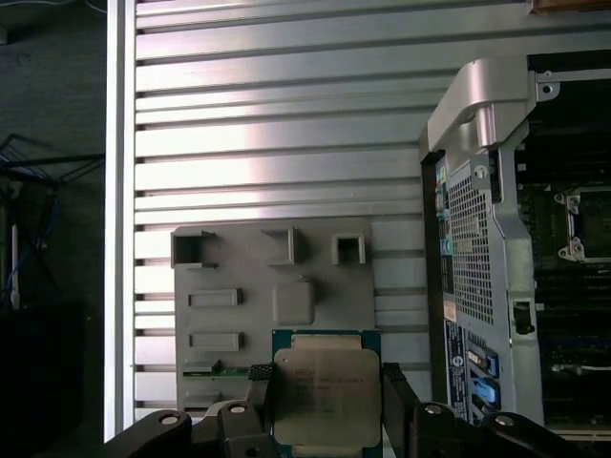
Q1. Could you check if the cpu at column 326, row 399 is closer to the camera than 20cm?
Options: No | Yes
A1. Yes

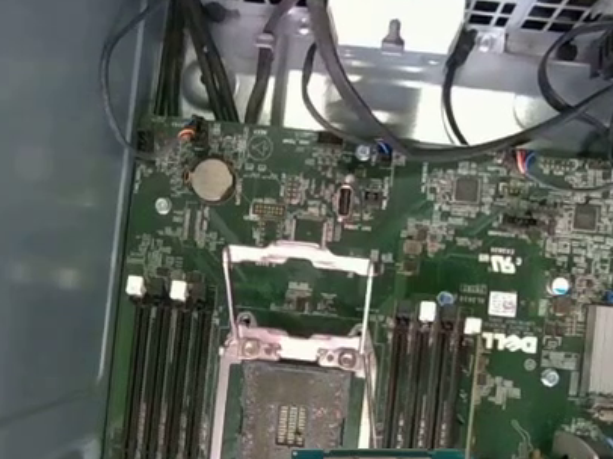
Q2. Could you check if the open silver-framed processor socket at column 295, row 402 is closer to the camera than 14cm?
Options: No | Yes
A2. No

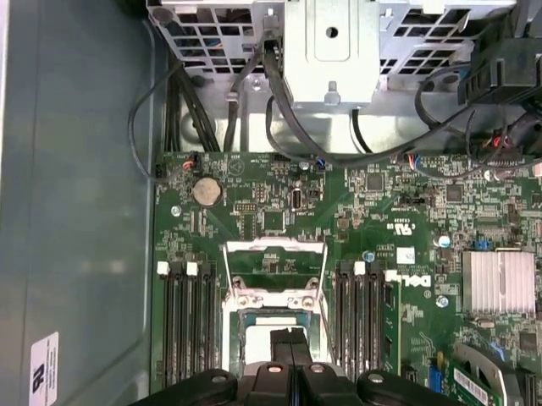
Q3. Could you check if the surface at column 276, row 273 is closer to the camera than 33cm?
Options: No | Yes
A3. Yes

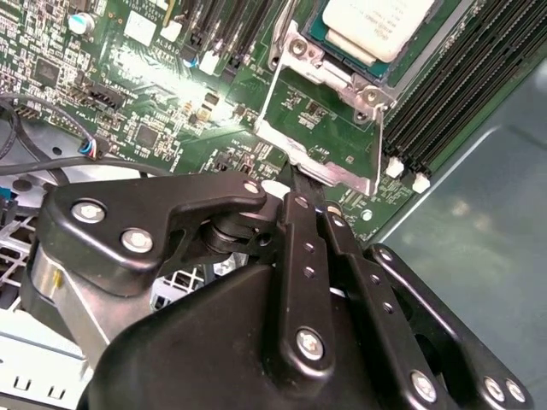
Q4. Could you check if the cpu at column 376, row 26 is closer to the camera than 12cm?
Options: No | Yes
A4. No

